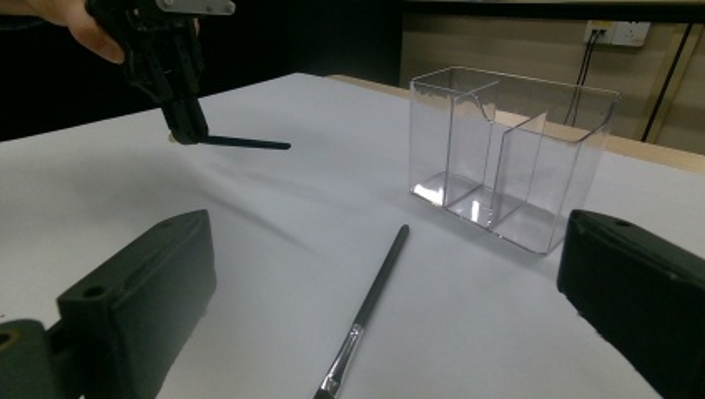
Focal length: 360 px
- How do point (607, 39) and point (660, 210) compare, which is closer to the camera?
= point (660, 210)
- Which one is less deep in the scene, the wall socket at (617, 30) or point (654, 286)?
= point (654, 286)
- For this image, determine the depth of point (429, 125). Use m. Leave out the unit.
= 0.278
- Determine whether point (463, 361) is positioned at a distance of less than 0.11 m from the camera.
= no
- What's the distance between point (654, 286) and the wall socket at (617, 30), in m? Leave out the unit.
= 1.476
